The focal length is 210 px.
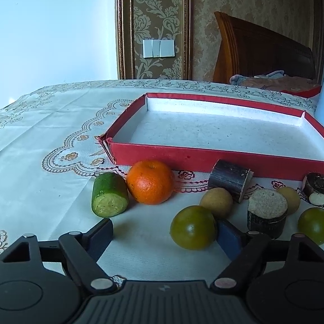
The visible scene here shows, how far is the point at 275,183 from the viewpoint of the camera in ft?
0.702

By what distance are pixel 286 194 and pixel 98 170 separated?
0.656ft

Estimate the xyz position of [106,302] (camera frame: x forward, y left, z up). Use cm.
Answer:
(4.9, 1.6, -4.0)

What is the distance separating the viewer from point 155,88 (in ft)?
1.745

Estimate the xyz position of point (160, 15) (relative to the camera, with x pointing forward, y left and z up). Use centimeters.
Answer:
(83.9, 1.0, 71.1)

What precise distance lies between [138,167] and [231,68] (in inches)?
46.36

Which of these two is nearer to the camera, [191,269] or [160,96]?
[191,269]

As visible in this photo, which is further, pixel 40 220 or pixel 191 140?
pixel 191 140

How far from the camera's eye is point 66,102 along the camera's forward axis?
48.0 centimetres

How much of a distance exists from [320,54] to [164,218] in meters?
3.414

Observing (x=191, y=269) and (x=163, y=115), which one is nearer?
(x=191, y=269)

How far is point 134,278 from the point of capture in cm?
12.8

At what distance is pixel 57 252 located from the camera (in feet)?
0.282

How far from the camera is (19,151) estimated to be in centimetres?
27.8

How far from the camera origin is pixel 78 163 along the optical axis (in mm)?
250

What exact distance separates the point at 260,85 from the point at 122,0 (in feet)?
2.722

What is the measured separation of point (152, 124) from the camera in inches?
13.22
